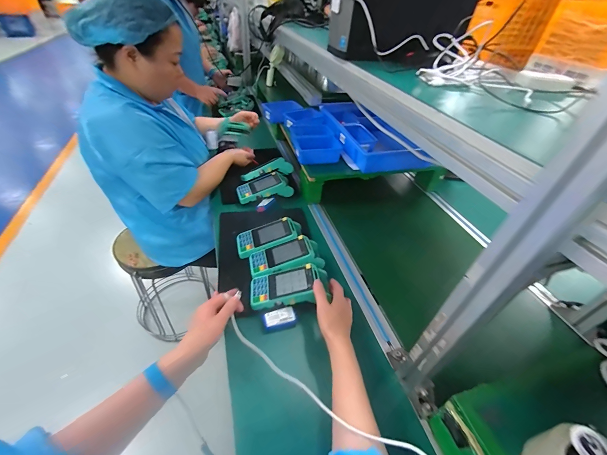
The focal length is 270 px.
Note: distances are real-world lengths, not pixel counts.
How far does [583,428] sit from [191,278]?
146.1 cm

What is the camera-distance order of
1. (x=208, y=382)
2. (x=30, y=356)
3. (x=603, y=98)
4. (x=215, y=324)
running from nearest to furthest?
(x=603, y=98), (x=215, y=324), (x=208, y=382), (x=30, y=356)

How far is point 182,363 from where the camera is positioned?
0.434 meters

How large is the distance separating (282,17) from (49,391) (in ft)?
6.528

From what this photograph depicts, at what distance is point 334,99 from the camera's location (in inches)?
41.84

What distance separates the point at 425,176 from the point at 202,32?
91.22 inches

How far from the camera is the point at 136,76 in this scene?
715mm

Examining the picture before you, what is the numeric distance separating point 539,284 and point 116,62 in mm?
1183

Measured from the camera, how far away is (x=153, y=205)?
780 millimetres

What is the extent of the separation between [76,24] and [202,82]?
1042mm

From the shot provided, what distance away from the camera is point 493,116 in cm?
48.5

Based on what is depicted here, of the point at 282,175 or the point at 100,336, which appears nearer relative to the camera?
the point at 282,175

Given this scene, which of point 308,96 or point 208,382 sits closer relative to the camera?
point 208,382

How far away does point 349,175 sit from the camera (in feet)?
2.807

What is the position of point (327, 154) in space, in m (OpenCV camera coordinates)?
(0.075, -0.232, 0.872)

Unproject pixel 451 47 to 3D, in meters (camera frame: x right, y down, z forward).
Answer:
(0.269, -0.327, 0.498)

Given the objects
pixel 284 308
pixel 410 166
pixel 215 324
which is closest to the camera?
pixel 215 324

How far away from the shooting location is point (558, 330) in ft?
2.056

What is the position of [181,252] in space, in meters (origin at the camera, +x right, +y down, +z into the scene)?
(-0.408, 0.085, 0.919)

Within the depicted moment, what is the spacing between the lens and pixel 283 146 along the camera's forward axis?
3.995 ft

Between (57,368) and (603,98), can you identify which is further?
(57,368)

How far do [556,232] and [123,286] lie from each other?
1825 mm

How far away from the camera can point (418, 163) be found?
85.7cm
